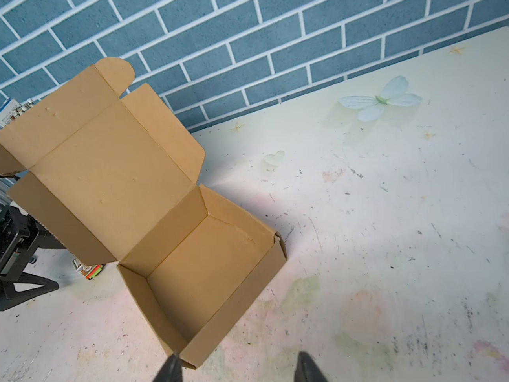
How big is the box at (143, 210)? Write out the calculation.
Actual size ≈ 33.7 cm
Opposite edges: (42, 100), (240, 316)
Size in pixels = √((240 - 42)² + (316 - 100)²) = 293 px
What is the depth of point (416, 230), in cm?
28.9
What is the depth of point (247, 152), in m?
0.475
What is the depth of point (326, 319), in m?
0.269
